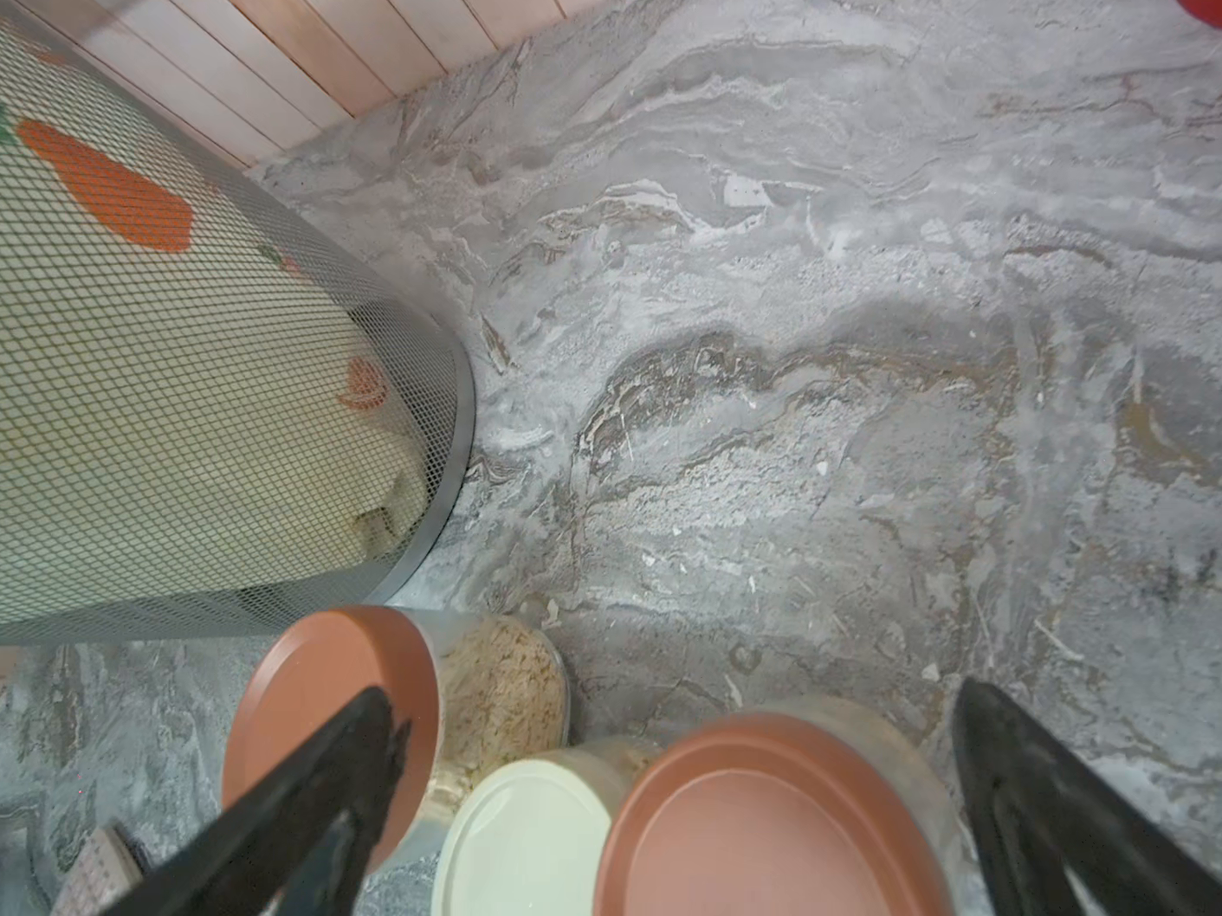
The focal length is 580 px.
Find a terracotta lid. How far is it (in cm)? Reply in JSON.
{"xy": [759, 823], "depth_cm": 13.9}
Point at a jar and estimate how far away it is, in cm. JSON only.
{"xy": [470, 675], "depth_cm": 24.0}
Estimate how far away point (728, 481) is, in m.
0.29
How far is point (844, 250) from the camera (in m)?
0.30
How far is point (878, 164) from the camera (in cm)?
31.3
